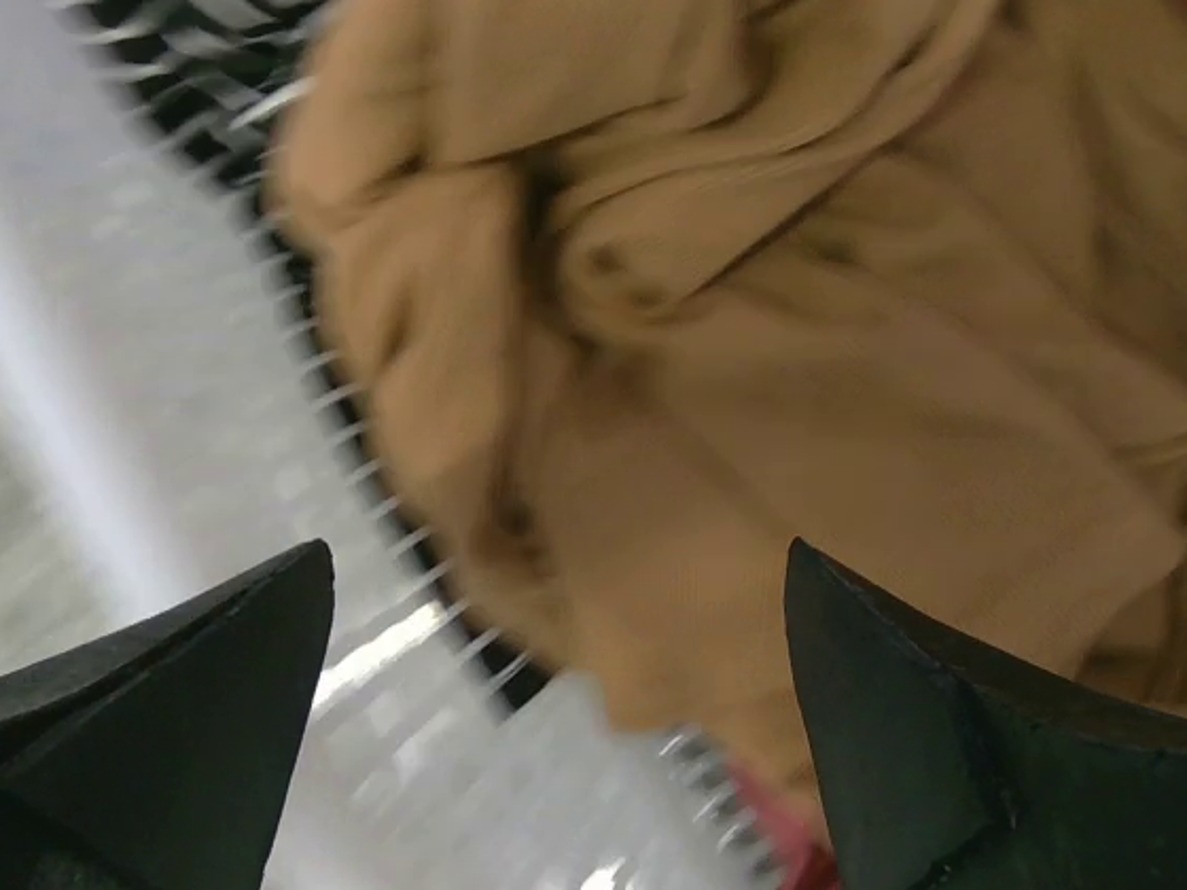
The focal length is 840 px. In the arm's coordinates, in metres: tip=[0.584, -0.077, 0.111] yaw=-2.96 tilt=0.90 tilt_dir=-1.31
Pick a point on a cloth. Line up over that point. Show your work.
Cloth: at (719, 259)
Going straight down, the gripper lands at: (575, 550)
Gap right in the picture ≈ 0.030 m
Gap up in the picture ≈ 0.058 m
Picture right, in the arm's axes = (cos(yaw), sin(yaw)) = (cos(-2.96), sin(-2.96)) = (-0.984, -0.181)
Picture up, in the arm's axes = (-sin(yaw), cos(yaw)) = (0.181, -0.984)
Move = gap right * picture right + gap up * picture up = 0.030 * (-0.984, -0.181) + 0.058 * (0.181, -0.984) = (-0.019, -0.063) m
Target = tip + move = (0.584, -0.077) + (-0.019, -0.063) = (0.565, -0.140) m
Length of the move = sqrt((-0.019)^2 + (-0.063)^2) = 0.066 m
Lined up to begin with (within 0.02 m)? 0.066 >= 0.02, so no
